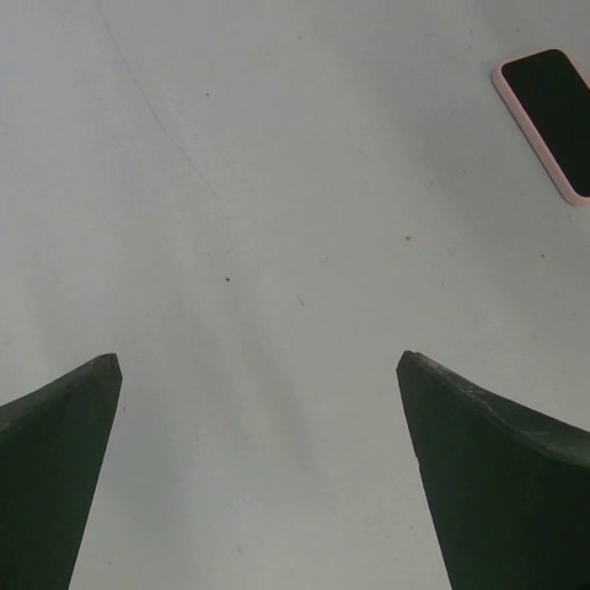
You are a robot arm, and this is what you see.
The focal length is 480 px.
> Starting from the middle of the photo, should the arm slide right or left to touch the phone?
Right
> To slide the phone to the nearest side edge of the photo, which way should it move, right or left?
Right
> Would a small pan to the left move the pink case seen at 499,80 closer to the edge of the picture?
Yes
